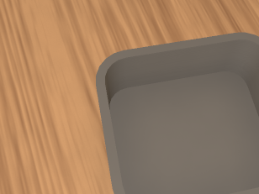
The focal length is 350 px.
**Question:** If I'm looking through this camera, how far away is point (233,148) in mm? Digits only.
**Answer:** 312

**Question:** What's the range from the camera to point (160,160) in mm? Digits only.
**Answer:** 308

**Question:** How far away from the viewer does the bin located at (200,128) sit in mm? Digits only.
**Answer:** 319

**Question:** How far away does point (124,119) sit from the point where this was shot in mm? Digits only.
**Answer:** 324

